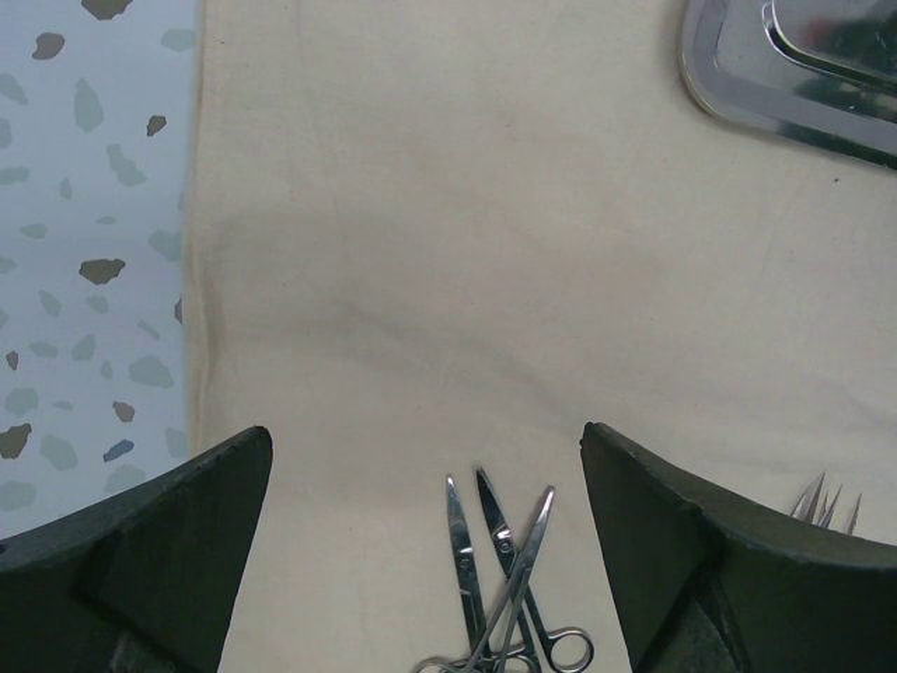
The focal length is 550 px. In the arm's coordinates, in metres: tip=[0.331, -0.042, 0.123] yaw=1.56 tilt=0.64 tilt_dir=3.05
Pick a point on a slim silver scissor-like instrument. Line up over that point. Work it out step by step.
Slim silver scissor-like instrument: at (499, 533)
Spot straight below the gripper: (423, 348)
Offset right in the image ≈ 0.038 m
Offset up in the image ≈ -0.097 m
Image right, in the arm's axes = (cos(yaw), sin(yaw)) = (cos(1.56), sin(1.56)) = (0.011, 1.000)
Image up, in the arm's axes = (-sin(yaw), cos(yaw)) = (-1.000, 0.011)
Move = offset right × image right + offset up × image up = 0.038 × (0.011, 1.000) + (-0.097) × (-1.000, 0.011) = (0.097, 0.037) m
Target = tip + move = (0.331, -0.042) + (0.097, 0.037) = (0.428, -0.005) m
Length of the move = √(0.097² + 0.037²) = 0.104 m
Lined up to begin with (within 0.02 m)? 0.104 ≥ 0.02, so no
